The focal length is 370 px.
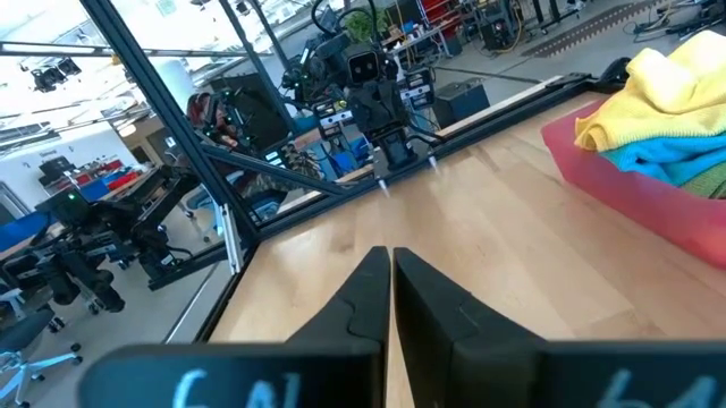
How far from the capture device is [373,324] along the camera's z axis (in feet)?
0.201

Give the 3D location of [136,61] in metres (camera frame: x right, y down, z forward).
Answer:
(-0.408, -0.261, 0.662)

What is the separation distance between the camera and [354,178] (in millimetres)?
819

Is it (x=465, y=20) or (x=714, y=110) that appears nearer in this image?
(x=714, y=110)

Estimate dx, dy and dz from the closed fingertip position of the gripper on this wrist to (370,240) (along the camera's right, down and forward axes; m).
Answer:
(0.004, 0.036, 0.449)

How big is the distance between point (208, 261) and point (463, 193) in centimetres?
57.0

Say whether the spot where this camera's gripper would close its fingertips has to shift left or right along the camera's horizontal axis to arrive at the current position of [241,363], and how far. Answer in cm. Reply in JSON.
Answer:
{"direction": "left", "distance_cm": 2.1}

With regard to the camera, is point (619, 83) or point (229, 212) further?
point (229, 212)

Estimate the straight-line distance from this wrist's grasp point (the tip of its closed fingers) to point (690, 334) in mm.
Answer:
247

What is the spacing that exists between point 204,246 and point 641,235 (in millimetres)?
825

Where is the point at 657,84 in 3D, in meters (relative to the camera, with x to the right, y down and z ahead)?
(0.277, -0.112, 0.338)

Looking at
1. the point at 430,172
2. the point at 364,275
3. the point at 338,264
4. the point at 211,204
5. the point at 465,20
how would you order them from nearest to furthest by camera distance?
the point at 364,275 → the point at 338,264 → the point at 430,172 → the point at 211,204 → the point at 465,20

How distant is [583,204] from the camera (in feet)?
1.310

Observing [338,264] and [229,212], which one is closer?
[338,264]

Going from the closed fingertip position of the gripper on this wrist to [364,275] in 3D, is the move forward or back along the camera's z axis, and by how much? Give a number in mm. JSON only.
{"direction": "back", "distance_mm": 27}

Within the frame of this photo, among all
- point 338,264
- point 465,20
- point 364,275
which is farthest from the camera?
point 465,20

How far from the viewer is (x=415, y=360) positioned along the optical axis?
84 millimetres

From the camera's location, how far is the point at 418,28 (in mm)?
4091

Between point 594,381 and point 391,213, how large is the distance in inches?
22.72

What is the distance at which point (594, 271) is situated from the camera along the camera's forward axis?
0.313 meters

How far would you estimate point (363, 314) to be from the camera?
0.064 m

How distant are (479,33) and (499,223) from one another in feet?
14.569

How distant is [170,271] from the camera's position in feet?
2.742

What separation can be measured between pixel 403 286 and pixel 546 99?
0.724 m

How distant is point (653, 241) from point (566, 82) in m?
0.505

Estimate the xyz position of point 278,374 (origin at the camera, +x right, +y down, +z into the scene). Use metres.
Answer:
(-0.008, 0.016, 0.033)

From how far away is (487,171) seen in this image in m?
0.579
